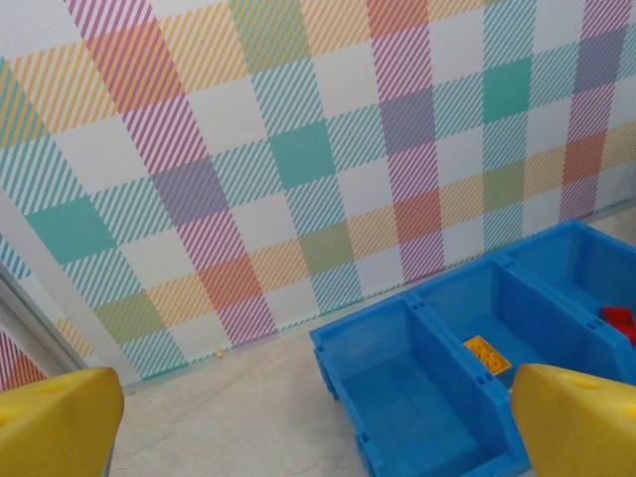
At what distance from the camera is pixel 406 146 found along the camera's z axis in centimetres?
62.5

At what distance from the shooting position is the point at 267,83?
524 millimetres

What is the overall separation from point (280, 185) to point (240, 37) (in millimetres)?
208

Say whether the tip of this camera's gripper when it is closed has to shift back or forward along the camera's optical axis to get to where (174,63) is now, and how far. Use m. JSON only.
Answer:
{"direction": "forward", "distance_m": 0.389}

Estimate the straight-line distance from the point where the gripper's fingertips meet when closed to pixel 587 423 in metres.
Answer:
0.054

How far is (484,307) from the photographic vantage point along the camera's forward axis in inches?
24.39

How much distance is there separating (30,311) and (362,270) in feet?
1.747

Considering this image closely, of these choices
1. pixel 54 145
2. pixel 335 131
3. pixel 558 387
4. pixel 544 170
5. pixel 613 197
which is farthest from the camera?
pixel 613 197

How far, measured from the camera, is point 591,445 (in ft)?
0.222

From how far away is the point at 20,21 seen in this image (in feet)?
1.392

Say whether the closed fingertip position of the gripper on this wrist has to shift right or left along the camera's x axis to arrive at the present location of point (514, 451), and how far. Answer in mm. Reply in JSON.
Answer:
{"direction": "right", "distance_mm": 210}

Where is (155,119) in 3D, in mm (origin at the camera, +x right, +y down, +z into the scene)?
(-205, -157, 507)

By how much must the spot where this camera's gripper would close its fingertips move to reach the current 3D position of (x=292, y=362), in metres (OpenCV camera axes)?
(-0.034, 0.169, 0.558)

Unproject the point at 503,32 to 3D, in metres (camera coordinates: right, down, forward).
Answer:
(0.285, -0.310, 0.577)

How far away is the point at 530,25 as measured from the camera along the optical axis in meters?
0.583

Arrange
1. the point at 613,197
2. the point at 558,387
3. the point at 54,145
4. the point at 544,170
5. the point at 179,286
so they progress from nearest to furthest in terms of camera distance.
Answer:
1. the point at 558,387
2. the point at 54,145
3. the point at 179,286
4. the point at 544,170
5. the point at 613,197

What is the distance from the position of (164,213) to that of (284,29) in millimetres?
303

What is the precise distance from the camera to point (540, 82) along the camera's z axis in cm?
63.6

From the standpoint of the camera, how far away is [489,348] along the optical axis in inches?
21.75

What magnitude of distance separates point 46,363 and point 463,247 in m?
0.746

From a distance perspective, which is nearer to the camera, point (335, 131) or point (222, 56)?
point (222, 56)

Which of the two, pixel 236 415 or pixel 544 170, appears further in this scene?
pixel 544 170

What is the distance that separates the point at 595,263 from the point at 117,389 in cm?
69.0

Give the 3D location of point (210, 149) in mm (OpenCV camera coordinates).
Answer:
(-143, -126, 545)

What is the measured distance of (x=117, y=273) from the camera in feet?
1.954

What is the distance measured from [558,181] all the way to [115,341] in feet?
2.826

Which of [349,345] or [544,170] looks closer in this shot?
[349,345]
